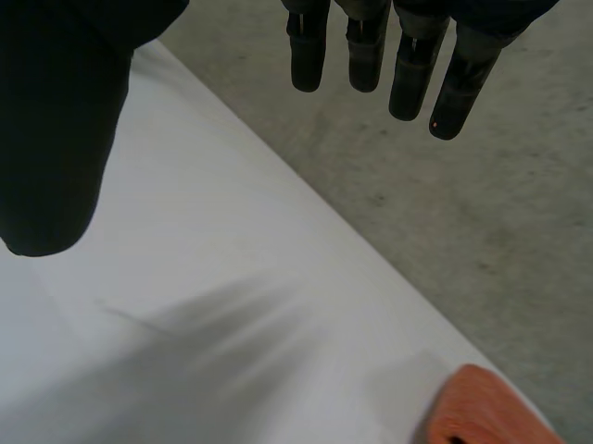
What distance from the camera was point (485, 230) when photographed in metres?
0.59

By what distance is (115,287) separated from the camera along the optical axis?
23.5 cm

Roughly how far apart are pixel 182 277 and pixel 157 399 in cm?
10.2

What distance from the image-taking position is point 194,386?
21.7 cm

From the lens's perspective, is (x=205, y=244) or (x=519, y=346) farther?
(x=519, y=346)

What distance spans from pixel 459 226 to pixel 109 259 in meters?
0.54

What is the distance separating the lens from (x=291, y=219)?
0.51 meters

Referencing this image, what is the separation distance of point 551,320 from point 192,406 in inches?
22.80

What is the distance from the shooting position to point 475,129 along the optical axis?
23.06 inches

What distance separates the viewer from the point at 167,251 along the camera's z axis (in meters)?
0.29

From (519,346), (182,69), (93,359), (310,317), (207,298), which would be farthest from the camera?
(182,69)

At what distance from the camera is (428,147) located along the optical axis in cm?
62.0

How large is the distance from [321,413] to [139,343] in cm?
13.8

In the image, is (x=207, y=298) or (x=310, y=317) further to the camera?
(x=310, y=317)

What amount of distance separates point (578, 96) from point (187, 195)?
56.3 cm

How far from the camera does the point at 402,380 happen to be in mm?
369

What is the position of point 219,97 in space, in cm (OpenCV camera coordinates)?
(-16.4, -26.8, 80.4)

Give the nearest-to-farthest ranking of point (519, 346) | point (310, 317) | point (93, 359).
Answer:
1. point (93, 359)
2. point (310, 317)
3. point (519, 346)

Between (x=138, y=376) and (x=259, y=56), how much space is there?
696 mm

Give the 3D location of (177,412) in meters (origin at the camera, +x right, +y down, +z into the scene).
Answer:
(-0.063, 0.106, 0.198)

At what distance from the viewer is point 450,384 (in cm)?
36.5

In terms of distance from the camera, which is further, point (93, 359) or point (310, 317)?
point (310, 317)

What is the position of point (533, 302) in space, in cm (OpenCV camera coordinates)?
(37.6, 13.2, 56.7)
